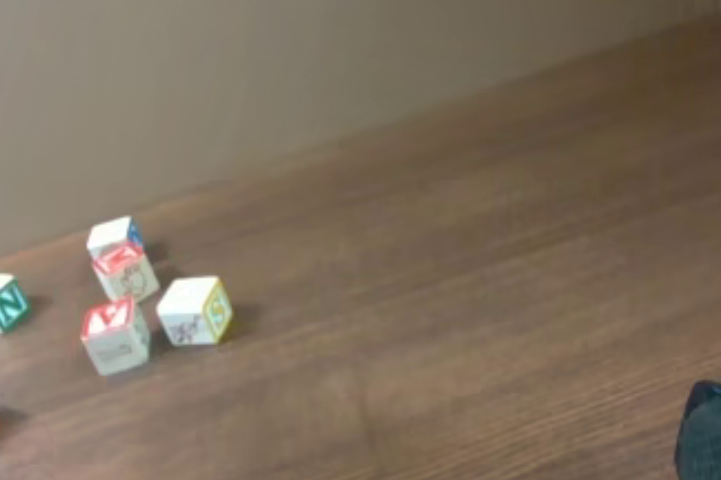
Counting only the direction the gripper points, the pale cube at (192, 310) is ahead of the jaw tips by 11in.
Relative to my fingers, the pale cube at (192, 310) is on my left.
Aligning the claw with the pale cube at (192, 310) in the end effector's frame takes 3in to the left and 7in down.
